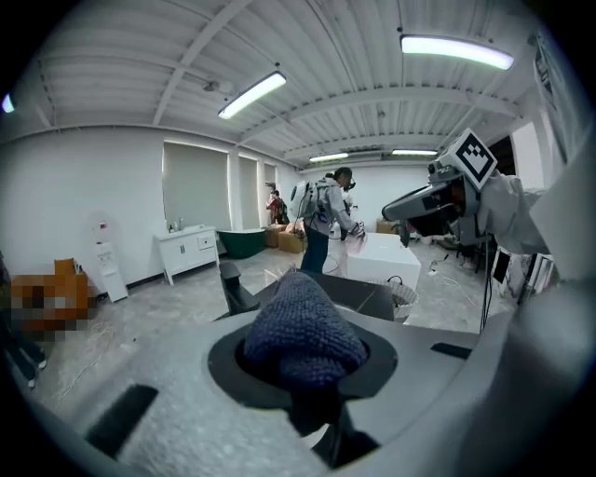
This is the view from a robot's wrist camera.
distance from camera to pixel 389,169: 361cm
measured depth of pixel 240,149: 306cm
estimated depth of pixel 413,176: 332cm
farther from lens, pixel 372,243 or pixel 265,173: pixel 265,173
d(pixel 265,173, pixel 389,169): 381cm
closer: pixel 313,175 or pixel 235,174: pixel 235,174
